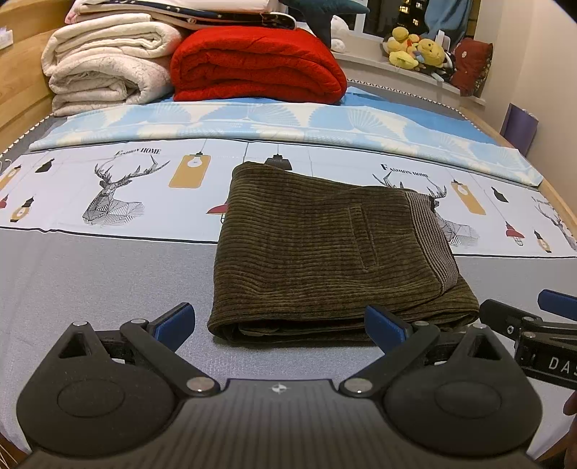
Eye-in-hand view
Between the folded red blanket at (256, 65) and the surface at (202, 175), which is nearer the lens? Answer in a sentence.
Between the surface at (202, 175) and the folded red blanket at (256, 65), the one that comes first in depth is the surface at (202, 175).

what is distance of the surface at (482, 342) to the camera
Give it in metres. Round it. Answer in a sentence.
The estimated depth of the surface at (482, 342) from the camera is 0.07 metres.

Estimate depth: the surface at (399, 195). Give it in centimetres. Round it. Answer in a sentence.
The surface at (399, 195) sits 35 centimetres from the camera.

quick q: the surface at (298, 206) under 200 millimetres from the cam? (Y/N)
N

